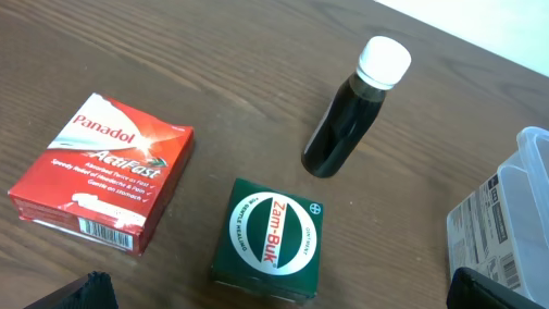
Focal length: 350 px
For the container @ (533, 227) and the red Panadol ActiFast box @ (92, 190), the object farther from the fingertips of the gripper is the container.
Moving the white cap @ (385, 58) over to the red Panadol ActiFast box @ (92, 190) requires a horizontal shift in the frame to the left.
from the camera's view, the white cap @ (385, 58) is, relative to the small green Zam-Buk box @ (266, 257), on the right.
